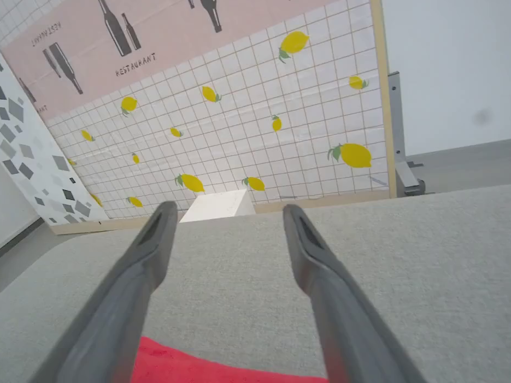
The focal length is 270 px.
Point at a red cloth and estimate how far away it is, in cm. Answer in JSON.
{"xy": [165, 365], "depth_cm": 23.9}
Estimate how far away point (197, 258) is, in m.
0.388
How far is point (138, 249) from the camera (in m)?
0.082
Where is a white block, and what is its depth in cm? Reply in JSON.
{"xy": [223, 204], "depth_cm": 95.8}
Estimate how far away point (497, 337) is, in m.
0.186
